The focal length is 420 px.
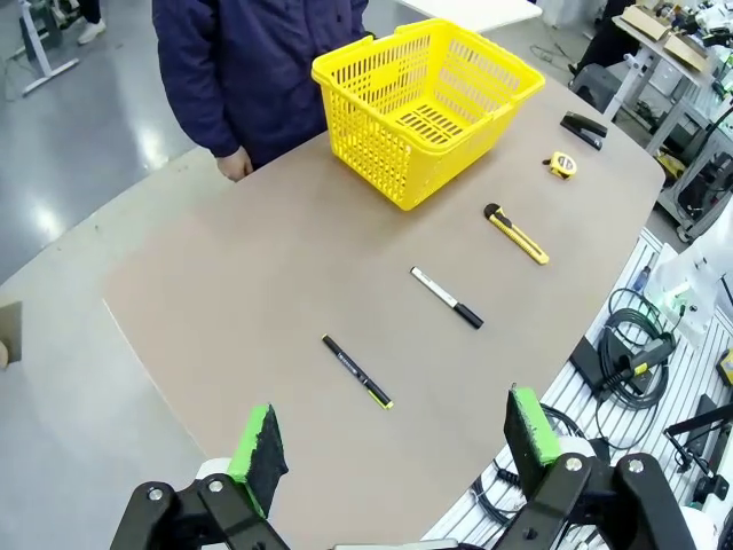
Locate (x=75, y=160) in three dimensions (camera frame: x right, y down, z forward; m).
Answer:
(-1.557, -0.630, 1.786)

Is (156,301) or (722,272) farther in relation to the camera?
(722,272)

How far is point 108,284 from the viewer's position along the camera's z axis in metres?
0.567

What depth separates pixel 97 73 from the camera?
2174mm

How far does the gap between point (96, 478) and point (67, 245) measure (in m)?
1.033

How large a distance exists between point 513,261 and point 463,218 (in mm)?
115

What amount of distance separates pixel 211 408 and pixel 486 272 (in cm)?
46.5

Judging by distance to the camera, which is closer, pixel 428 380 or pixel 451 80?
pixel 428 380

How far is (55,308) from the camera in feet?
4.555

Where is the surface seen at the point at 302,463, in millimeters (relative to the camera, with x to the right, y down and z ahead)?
(-78, 235, 487)

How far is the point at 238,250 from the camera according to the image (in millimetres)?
623

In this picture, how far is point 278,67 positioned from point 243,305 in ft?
1.582

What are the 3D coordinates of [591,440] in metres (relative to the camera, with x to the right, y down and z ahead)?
(0.431, 0.308, 0.663)

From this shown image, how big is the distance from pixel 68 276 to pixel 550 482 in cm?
191.4

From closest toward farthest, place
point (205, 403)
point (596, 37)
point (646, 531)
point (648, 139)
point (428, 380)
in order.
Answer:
point (646, 531) < point (205, 403) < point (428, 380) < point (596, 37) < point (648, 139)

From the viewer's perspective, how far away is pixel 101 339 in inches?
53.63

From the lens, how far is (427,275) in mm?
639

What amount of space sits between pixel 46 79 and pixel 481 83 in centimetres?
306.3

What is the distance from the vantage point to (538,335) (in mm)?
612

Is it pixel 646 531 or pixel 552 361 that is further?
pixel 552 361

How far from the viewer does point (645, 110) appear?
8.839ft

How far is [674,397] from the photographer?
733 millimetres

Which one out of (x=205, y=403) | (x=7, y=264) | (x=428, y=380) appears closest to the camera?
(x=205, y=403)
